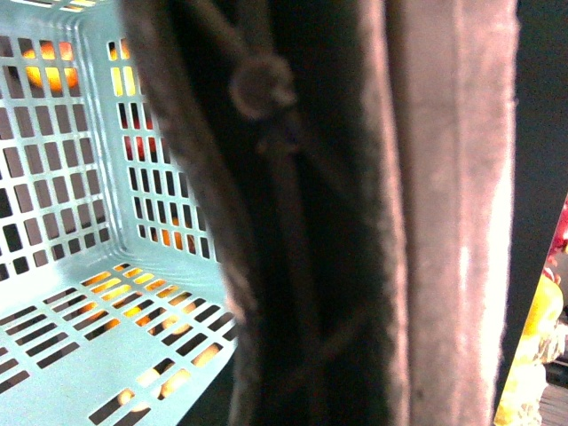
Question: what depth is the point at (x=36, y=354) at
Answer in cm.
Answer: 23.1

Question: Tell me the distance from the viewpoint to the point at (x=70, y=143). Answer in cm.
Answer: 28.1

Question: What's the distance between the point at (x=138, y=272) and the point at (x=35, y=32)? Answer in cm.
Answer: 19.5

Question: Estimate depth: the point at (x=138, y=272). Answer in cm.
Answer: 31.2

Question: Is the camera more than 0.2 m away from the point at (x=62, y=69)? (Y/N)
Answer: Y

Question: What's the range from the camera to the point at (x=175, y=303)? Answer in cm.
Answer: 28.2

